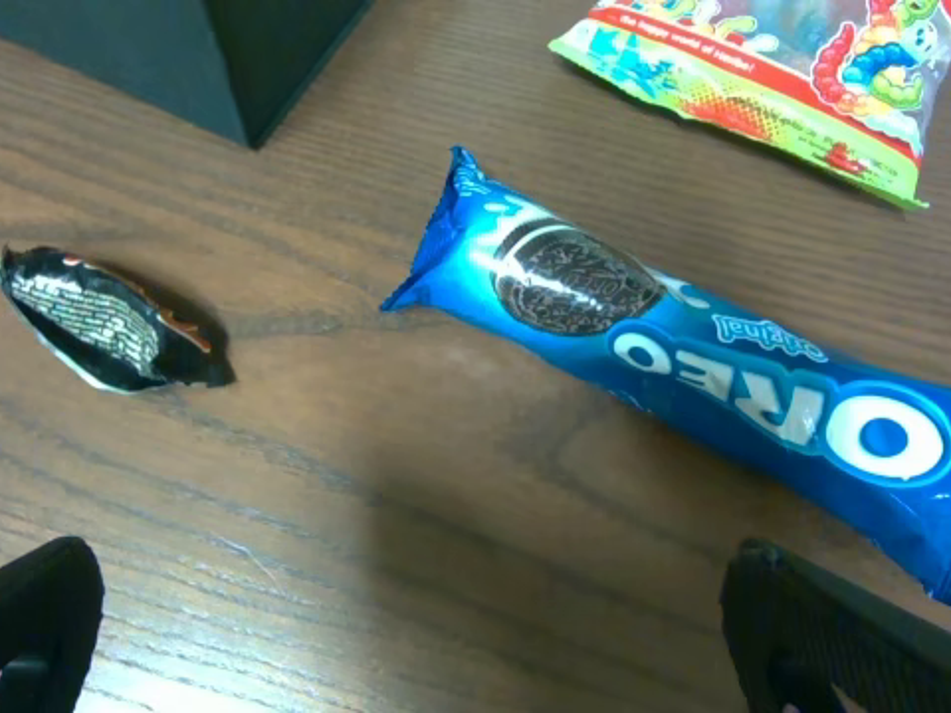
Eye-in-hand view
Question: If this image were split down the middle into two tiles, which tile would hold the blue Oreo pack, left or right?
Answer: right

Question: From the camera's view, if the gripper moved a little rightward, would the space between it and the blue Oreo pack get smaller or larger?
Answer: smaller

